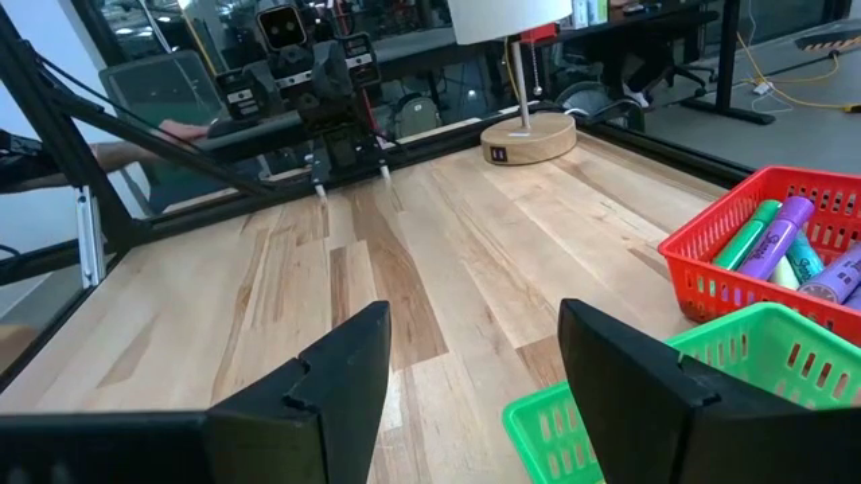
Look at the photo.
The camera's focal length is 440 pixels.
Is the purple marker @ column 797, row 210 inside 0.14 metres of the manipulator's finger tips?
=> No
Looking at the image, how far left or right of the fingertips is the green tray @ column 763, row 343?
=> It's 0.153 metres to the right.
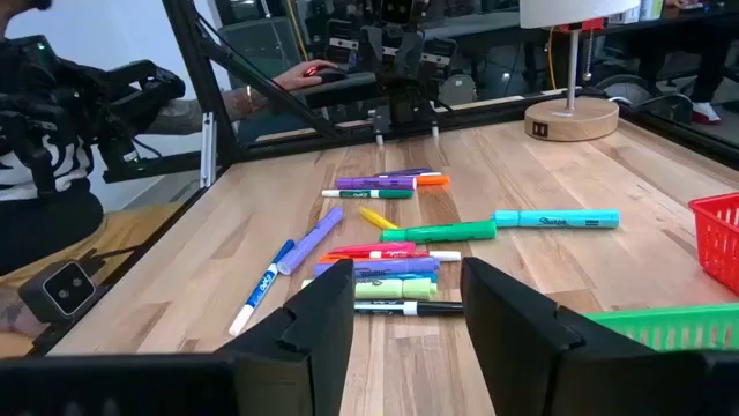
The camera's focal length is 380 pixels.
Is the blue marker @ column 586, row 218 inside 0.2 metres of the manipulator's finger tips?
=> No
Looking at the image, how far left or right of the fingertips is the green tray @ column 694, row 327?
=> It's 0.158 metres to the right.
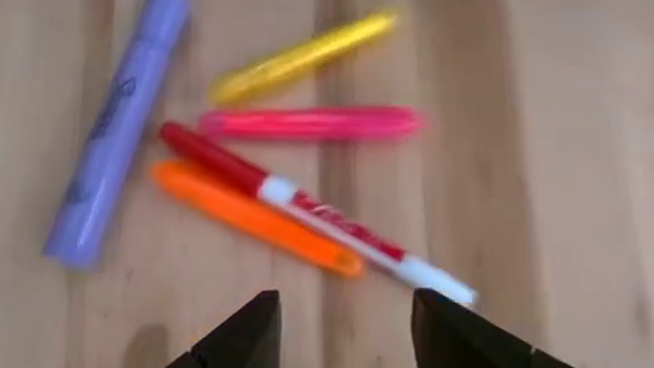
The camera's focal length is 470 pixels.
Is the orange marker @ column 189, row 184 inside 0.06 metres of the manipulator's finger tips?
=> No
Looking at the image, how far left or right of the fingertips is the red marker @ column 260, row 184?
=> It's 0.027 metres to the left.
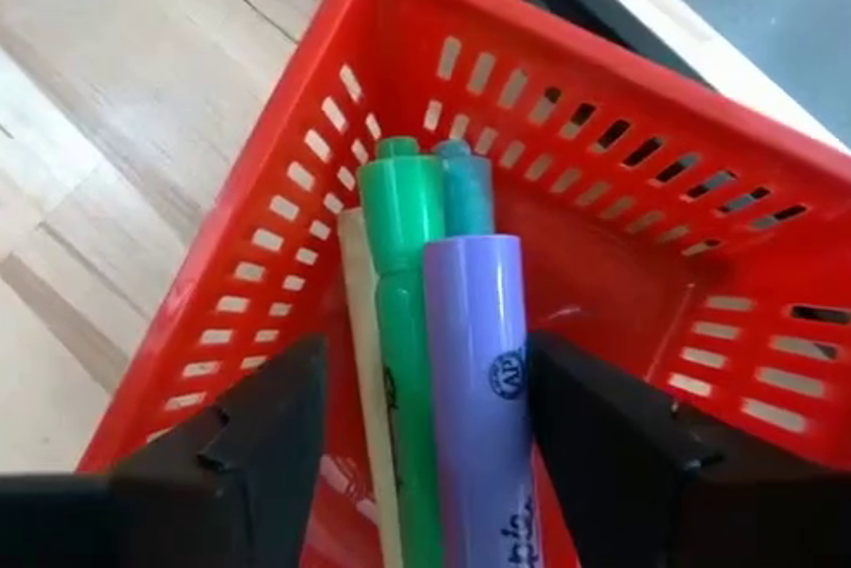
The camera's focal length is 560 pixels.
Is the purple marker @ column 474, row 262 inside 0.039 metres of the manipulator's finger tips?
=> Yes
